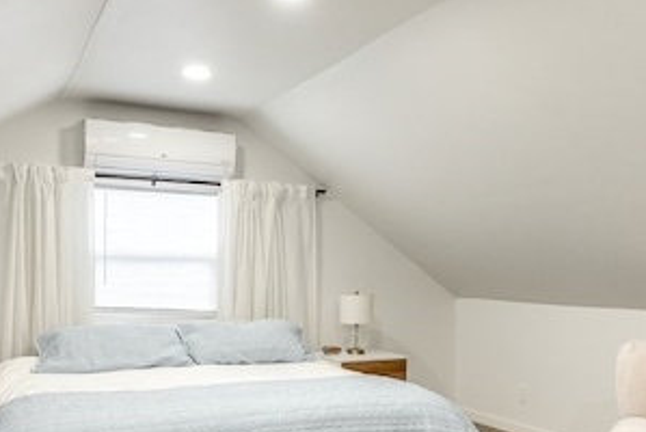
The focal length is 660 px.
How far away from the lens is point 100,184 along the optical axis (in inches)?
171

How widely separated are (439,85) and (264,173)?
191 cm

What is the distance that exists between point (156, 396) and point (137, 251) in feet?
6.00

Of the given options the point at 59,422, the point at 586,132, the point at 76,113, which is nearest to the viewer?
the point at 59,422

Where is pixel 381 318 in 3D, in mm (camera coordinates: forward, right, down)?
(5123, 461, 824)

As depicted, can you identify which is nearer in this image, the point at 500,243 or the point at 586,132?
the point at 586,132

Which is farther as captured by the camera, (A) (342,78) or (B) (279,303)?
(B) (279,303)

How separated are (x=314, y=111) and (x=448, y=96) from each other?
42.7 inches

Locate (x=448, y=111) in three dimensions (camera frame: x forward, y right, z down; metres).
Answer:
(3.36, 0.62, -0.51)

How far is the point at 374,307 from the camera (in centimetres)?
511

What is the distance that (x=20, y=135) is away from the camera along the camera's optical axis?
414 cm

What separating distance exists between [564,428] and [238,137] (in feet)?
9.87

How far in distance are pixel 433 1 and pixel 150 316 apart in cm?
274

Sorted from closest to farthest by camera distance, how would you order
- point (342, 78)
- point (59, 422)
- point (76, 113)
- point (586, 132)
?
point (59, 422) < point (586, 132) < point (342, 78) < point (76, 113)

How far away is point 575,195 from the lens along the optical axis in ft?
10.9

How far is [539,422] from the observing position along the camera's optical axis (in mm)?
4439

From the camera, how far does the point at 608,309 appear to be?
4063mm

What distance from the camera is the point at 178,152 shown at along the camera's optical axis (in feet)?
14.5

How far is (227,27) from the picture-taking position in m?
3.07

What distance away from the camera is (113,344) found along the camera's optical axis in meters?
3.67

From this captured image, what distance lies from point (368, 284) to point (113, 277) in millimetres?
1909

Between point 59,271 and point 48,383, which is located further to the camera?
point 59,271

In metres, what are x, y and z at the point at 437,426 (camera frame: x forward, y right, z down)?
(2.73, 0.49, 0.91)
